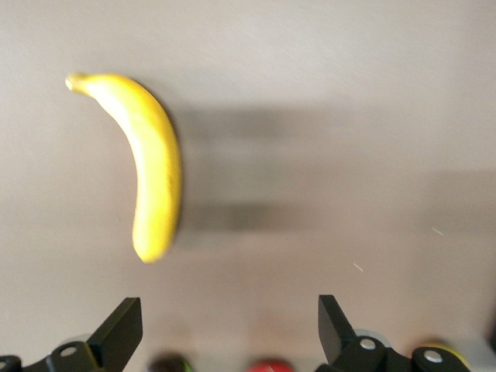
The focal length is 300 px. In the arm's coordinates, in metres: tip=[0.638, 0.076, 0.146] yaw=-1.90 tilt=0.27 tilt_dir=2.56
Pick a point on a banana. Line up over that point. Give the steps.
Banana: at (129, 104)
Going straight down, the gripper lands at: (249, 199)
Gap right in the image ≈ -0.098 m
Gap up in the image ≈ 0.099 m
Image right, in the arm's axes = (cos(yaw), sin(yaw)) = (cos(-1.90), sin(-1.90)) = (-0.323, -0.946)
Image up, in the arm's axes = (-sin(yaw), cos(yaw)) = (0.946, -0.323)
Move = gap right × image right + gap up × image up = -0.098 × (-0.323, -0.946) + 0.099 × (0.946, -0.323) = (0.125, 0.061) m
New position = tip + move = (0.638, 0.076) + (0.125, 0.061) = (0.763, 0.137) m
Length of the move = √(0.125² + 0.061²) = 0.139 m
Lined up to begin with (within 0.02 m)? 0.139 ≥ 0.02, so no
